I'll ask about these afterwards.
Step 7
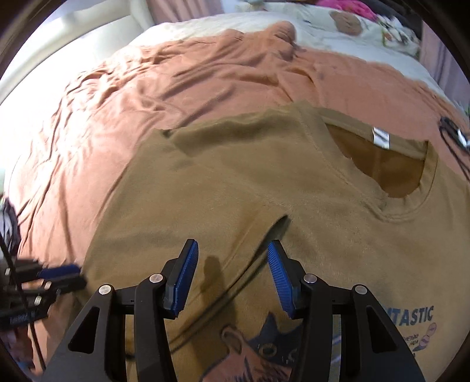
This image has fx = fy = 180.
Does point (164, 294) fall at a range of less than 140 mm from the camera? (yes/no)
yes
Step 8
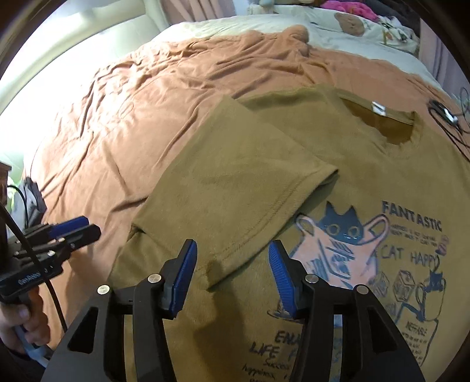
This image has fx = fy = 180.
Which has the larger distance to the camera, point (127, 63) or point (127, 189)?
point (127, 63)
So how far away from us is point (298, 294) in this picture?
71 mm
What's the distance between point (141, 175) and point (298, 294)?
295 mm
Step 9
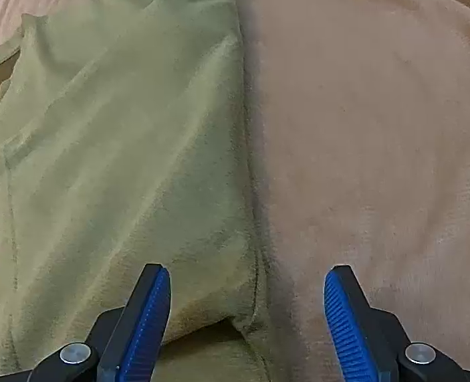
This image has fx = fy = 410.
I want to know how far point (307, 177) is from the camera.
149 mm
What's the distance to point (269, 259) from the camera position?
140 mm
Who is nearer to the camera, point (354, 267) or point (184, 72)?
point (354, 267)
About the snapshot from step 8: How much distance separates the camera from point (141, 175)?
292 mm
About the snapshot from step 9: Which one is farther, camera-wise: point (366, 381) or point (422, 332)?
point (422, 332)
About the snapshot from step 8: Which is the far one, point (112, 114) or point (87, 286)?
point (112, 114)
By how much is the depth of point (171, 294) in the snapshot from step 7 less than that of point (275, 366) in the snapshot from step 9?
54 mm
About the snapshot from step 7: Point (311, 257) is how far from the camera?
124 mm
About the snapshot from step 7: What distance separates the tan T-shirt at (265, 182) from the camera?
165 mm
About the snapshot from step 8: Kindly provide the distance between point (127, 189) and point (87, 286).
173 mm
